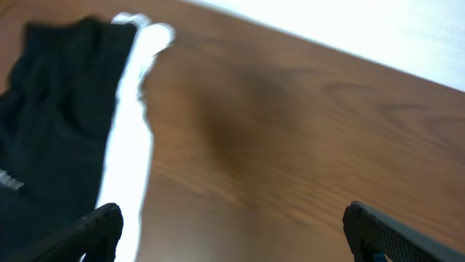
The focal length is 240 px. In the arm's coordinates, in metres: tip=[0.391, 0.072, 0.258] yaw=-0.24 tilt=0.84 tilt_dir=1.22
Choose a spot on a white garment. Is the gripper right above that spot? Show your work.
White garment: pixel (129, 143)
Spot straight below the gripper: (208, 222)
Gap right in the image ~ -0.127 m
Gap up in the image ~ 0.111 m
Image right, in the arm's axes = (cos(yaw), sin(yaw)) = (cos(-0.24), sin(-0.24)) = (0.971, -0.238)
Image up, in the arm's axes = (-sin(yaw), cos(yaw)) = (0.238, 0.971)
Move = gap right * image right + gap up * image up = -0.127 * (0.971, -0.238) + 0.111 * (0.238, 0.971) = (-0.097, 0.138) m
Goal = tip + move = (0.391, 0.072) + (-0.097, 0.138) = (0.294, 0.210) m
Length of the move = sqrt((-0.097)**2 + 0.138**2) = 0.169 m
Lined up (within 0.02 m)? 0.169 >= 0.02, so no
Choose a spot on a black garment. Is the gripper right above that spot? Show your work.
Black garment: pixel (57, 101)
Spot straight below the gripper: (208, 222)
Gap right in the image ~ -0.241 m
Gap up in the image ~ 0.168 m
Image right, in the arm's axes = (cos(yaw), sin(yaw)) = (cos(-0.24), sin(-0.24)) = (0.971, -0.238)
Image up, in the arm's axes = (-sin(yaw), cos(yaw)) = (0.238, 0.971)
Move = gap right * image right + gap up * image up = -0.241 * (0.971, -0.238) + 0.168 * (0.238, 0.971) = (-0.194, 0.220) m
Goal = tip + move = (0.391, 0.072) + (-0.194, 0.220) = (0.197, 0.292) m
Length of the move = sqrt((-0.194)**2 + 0.220**2) = 0.293 m
Lined up (within 0.02 m)? 0.293 >= 0.02, so no
